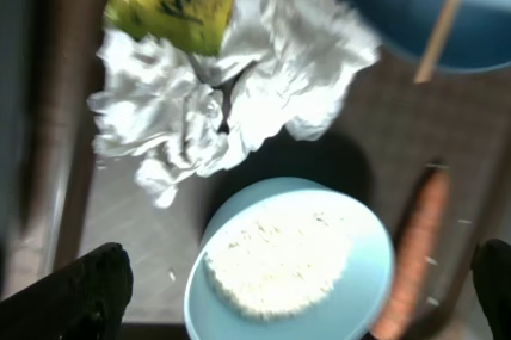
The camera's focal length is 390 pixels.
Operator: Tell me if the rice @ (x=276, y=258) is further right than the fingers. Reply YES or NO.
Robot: NO
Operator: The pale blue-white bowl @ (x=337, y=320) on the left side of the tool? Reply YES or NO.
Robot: NO
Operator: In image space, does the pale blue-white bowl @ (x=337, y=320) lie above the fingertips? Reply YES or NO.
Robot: NO
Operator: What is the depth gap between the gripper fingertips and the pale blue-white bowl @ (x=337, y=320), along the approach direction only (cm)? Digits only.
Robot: 11.6
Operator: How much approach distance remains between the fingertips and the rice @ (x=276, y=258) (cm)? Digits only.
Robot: 12.4
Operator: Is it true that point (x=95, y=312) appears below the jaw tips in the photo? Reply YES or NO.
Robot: YES
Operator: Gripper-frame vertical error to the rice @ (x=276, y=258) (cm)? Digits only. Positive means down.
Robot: 12.2
